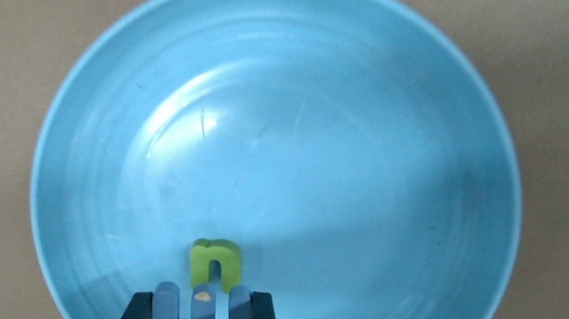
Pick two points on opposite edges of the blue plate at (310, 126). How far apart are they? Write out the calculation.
True size ~ 19.0 cm
Edge pixels: (41, 131), (520, 203)
Apparent size = sqrt((520 - 41)**2 + (203 - 131)**2) = 484 px
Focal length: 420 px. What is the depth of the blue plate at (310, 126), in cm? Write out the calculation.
Depth = focal length * true size / apparent size = 420 * 19.0 / 484 = 16.5 cm
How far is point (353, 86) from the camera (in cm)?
17.7
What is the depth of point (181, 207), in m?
0.196
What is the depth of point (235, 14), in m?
0.169
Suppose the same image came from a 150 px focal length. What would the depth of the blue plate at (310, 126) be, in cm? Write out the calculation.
Depth = focal length * true size / apparent size = 150 * 19.0 / 484 = 5.9 cm
